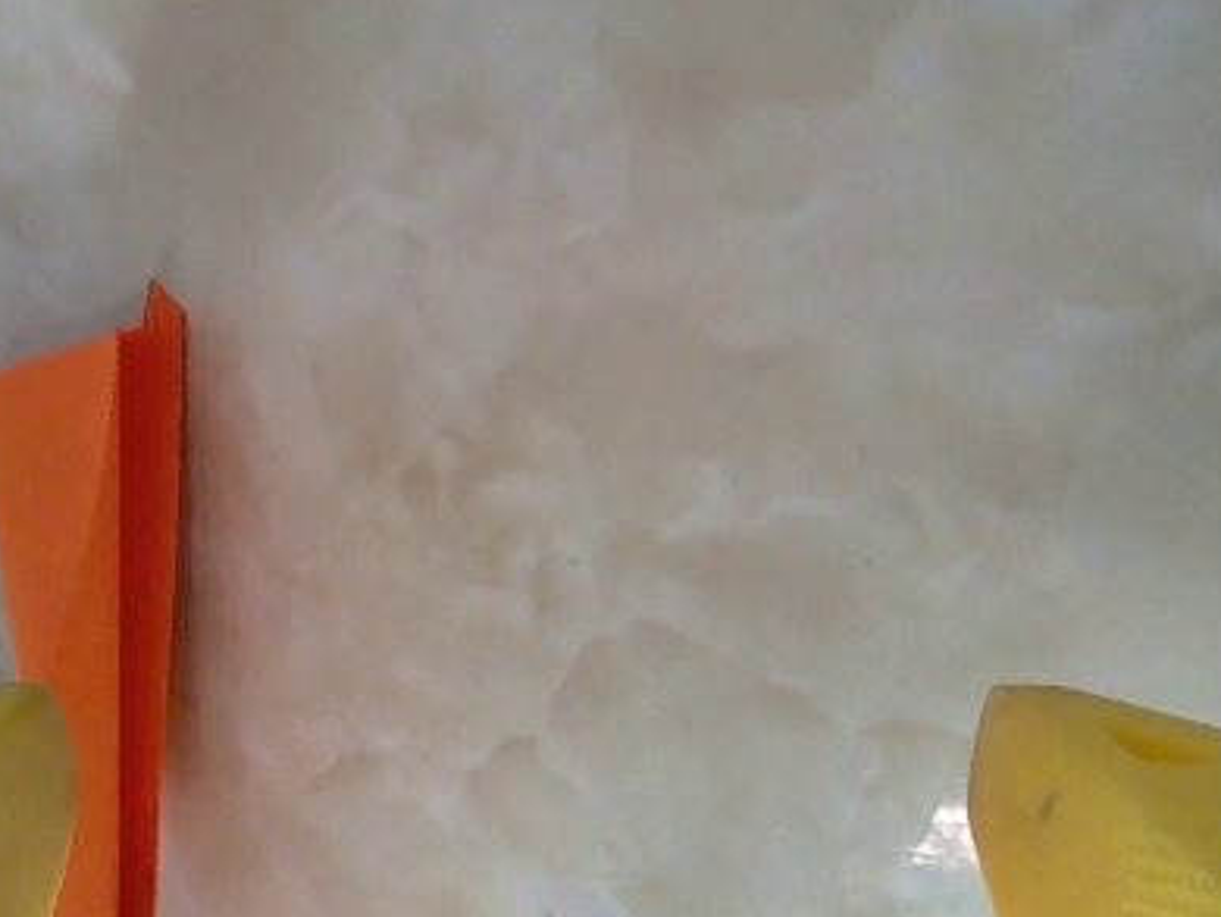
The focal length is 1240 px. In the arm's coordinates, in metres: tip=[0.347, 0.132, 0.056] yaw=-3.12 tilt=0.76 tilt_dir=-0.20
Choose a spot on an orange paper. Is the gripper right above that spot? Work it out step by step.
Orange paper: at (82, 424)
Where the gripper would land: (830, 528)
Gap right in the image ~ -0.136 m
Gap up in the image ~ -0.025 m, ignoring height (the point only appears above the landing spot because of the viewpoint)
Image right, in the arm's axes = (cos(yaw), sin(yaw)) = (cos(-3.12), sin(-3.12)) = (-1.000, -0.022)
Image up, in the arm's axes = (-sin(yaw), cos(yaw)) = (0.022, -1.000)
Move = gap right * image right + gap up * image up = -0.136 * (-1.000, -0.022) + (-0.025) * (0.022, -1.000) = (0.135, 0.028) m
Goal = tip + move = (0.347, 0.132) + (0.135, 0.028) = (0.482, 0.160) m
Distance to move = sqrt(0.135**2 + 0.028**2) = 0.138 m
Lined up (within 0.02 m)? 0.138 >= 0.02, so no
